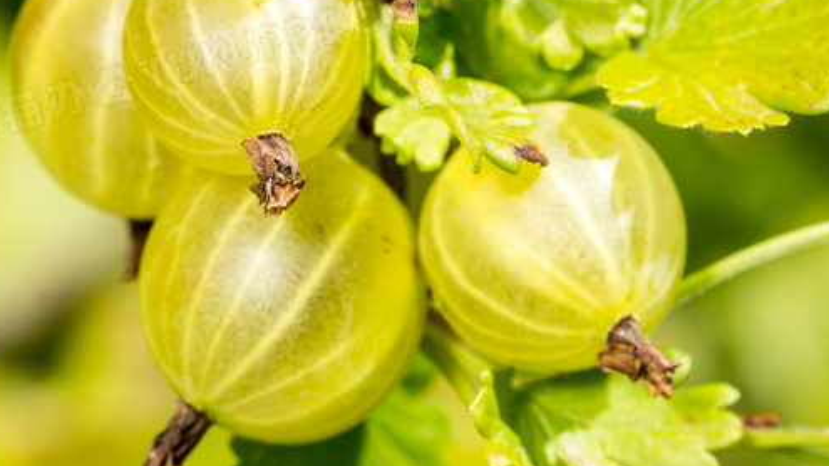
What does the ripe gooseberry @ (283, 302) measure across? [meters]
0.018 m
